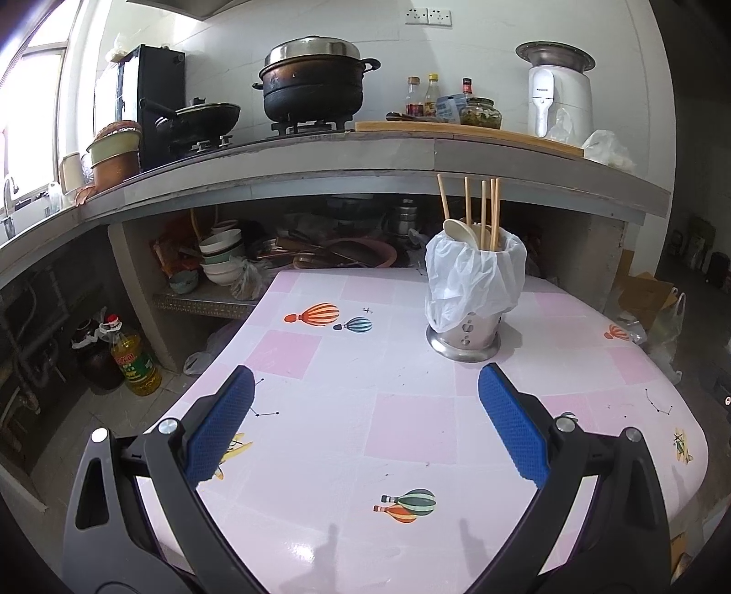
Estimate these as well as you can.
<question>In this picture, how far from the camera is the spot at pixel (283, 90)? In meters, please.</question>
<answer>Looks like 0.528 m.</answer>
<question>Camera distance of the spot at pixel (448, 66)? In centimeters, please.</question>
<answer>The depth is 73.2 cm.</answer>
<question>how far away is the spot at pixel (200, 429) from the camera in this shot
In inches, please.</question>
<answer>It's roughly 2.7 in from the lens.</answer>
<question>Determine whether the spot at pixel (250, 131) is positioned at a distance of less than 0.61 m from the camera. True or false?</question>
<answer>False</answer>
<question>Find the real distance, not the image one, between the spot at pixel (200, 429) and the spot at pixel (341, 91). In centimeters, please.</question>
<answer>approx 72.1 cm</answer>
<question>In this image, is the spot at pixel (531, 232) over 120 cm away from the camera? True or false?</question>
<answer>False</answer>
